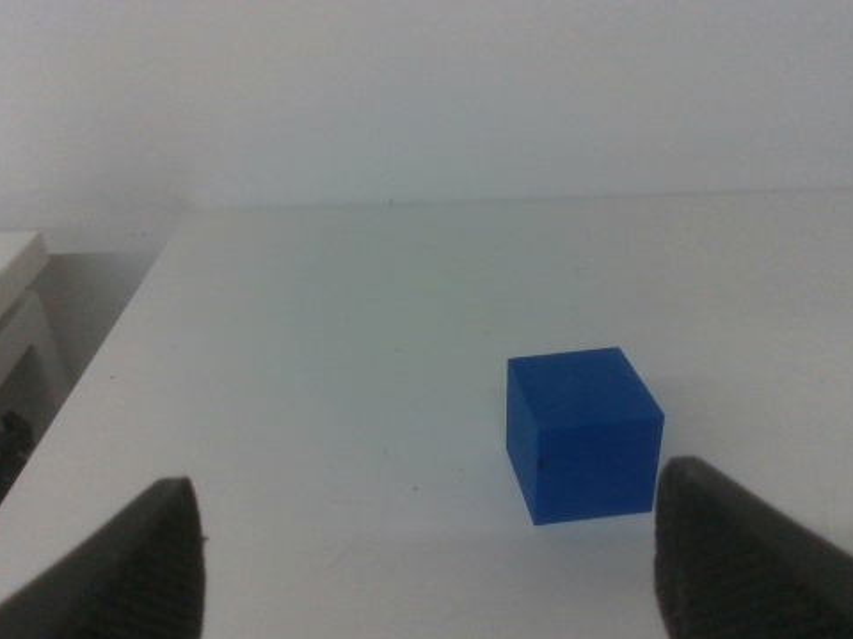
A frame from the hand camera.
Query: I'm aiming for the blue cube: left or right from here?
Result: right
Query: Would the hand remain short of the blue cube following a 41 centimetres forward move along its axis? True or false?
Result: false
